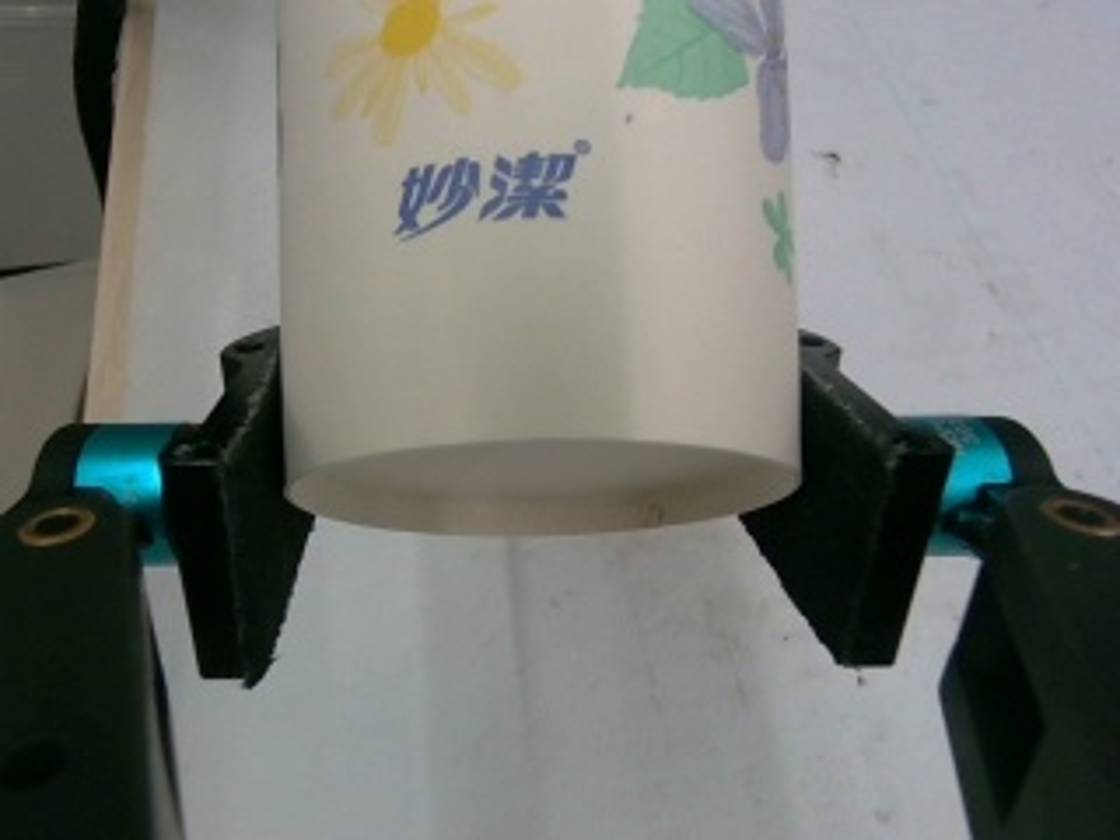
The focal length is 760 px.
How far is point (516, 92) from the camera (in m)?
0.07
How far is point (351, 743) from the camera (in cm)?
19.3
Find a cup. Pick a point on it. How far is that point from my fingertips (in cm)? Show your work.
Where the fingertips would meet: pixel (521, 463), depth ~ 11.2 cm
Cup: pixel (533, 264), depth ~ 6.9 cm
Ahead = object depth - fingertip depth = 6.9 - 11.2 = -4.3 cm
Right of the fingertips ~ -0.2 cm
Down from the fingertips ~ -2.1 cm
Straight-line distance = sqrt(ahead**2 + right**2 + down**2) = sqrt((-4.3)**2 + (-0.2)**2 + (-2.1)**2) = 4.8 cm
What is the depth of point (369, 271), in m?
0.07
